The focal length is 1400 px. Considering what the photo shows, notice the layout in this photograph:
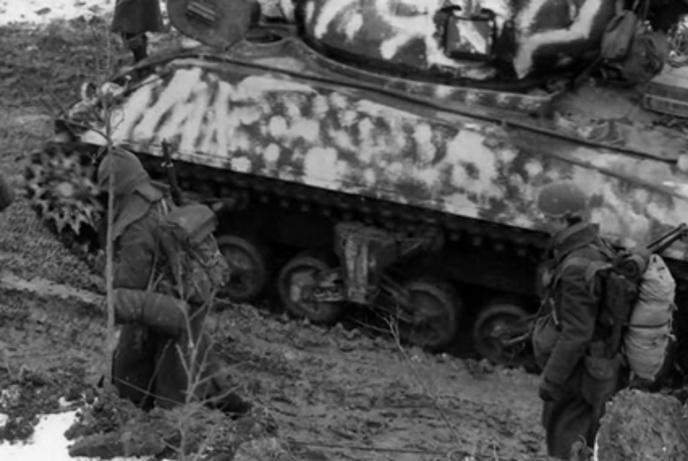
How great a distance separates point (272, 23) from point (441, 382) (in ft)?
9.19

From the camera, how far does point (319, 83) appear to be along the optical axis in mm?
8533

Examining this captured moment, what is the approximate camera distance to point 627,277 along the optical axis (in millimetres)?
6224

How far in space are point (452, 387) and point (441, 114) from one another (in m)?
1.61

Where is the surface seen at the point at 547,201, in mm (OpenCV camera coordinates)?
(923, -135, 6425)

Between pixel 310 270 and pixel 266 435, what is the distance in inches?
92.9

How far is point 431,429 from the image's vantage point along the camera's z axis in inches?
296

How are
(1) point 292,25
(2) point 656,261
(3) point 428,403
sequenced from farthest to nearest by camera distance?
(1) point 292,25 → (3) point 428,403 → (2) point 656,261

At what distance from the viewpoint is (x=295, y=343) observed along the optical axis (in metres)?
8.59

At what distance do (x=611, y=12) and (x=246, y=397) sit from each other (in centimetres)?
321

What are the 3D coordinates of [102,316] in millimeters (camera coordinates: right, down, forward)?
(-1497, 533, 8631)

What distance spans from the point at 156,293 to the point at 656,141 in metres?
3.28

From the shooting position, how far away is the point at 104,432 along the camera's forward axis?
249 inches

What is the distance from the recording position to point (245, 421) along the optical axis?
6.80 metres

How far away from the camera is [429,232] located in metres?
8.49

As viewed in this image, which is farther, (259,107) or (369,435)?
(259,107)

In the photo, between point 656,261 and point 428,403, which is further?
point 428,403

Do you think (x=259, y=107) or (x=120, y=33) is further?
(x=120, y=33)

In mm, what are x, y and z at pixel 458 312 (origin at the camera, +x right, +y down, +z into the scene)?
(708, 508, 8784)

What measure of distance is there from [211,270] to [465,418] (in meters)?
1.97

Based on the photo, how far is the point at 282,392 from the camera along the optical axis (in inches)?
310

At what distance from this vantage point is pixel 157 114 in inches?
346

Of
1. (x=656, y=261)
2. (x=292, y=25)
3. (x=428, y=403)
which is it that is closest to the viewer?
(x=656, y=261)
